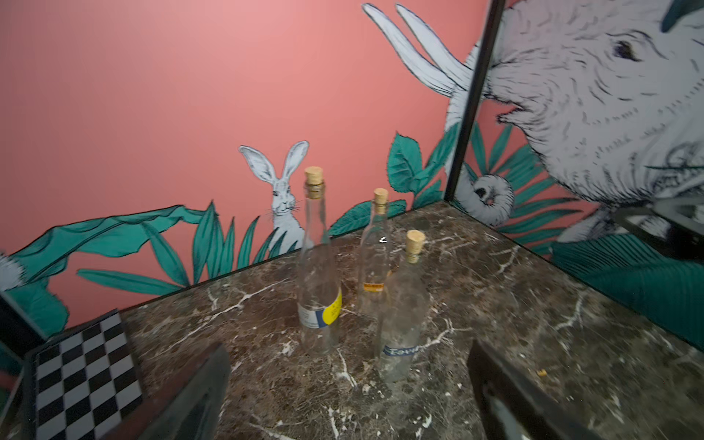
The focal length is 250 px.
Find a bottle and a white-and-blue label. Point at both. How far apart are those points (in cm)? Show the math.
Bottle: at (319, 281), depth ≈ 37.6 cm
White-and-blue label: at (392, 352), depth ≈ 37.6 cm
Difference across the image ≈ 15.0 cm
Depth difference = 37.6 - 37.6 = 0.0 cm
Distance = sqrt(difference across the image^2 + depth difference^2) = sqrt(15.0^2 + 0.0^2) = 15.0 cm
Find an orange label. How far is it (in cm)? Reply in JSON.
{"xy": [370, 286], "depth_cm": 47.3}
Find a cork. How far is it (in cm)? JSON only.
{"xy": [314, 171], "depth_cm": 30.8}
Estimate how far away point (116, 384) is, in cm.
38.2
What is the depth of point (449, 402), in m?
0.41
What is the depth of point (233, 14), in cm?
44.3
